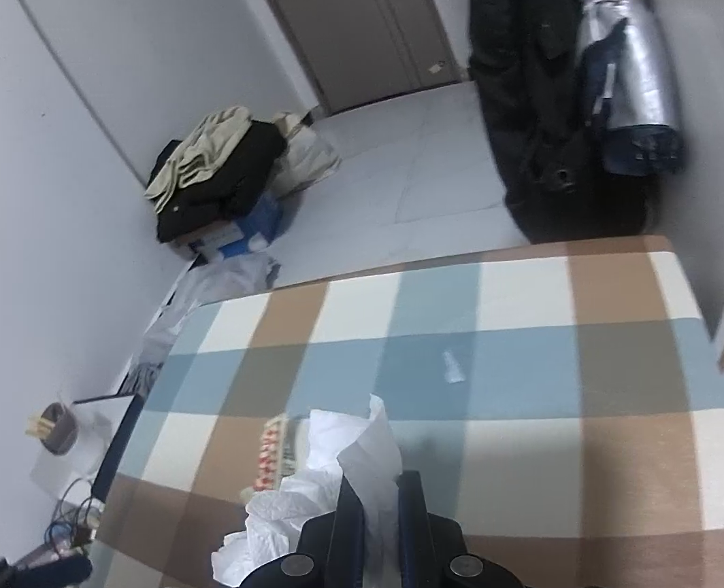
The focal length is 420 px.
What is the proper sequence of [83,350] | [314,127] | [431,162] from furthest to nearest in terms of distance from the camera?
[314,127], [431,162], [83,350]

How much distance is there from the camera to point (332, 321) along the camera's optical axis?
1.042ft

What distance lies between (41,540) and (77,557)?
3.088 ft

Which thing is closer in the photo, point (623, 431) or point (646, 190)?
point (623, 431)

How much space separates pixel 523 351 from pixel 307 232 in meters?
1.20

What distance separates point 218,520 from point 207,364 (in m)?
0.15

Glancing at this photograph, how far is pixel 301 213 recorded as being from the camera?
1.52m

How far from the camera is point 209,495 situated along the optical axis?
0.25 meters

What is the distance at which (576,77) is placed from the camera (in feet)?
0.96

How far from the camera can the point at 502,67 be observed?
1.082 feet

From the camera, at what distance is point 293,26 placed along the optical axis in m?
2.06

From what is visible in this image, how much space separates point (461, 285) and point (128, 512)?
0.31 m

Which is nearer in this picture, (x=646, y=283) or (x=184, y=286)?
(x=646, y=283)

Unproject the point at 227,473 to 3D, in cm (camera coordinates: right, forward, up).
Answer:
(-9.3, 25.4, -11.7)

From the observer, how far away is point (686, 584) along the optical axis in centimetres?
10.5

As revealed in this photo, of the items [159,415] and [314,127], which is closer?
[159,415]

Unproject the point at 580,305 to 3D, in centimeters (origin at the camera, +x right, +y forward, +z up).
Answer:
(13.5, 23.8, -0.3)

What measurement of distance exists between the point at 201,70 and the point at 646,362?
193.8 centimetres

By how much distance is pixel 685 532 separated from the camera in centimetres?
12.2

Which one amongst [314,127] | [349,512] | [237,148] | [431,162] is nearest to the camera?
[349,512]

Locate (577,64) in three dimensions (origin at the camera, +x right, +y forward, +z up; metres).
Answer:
(0.162, 0.265, 0.191)

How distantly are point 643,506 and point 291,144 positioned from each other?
1.56 metres

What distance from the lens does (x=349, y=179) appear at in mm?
1570
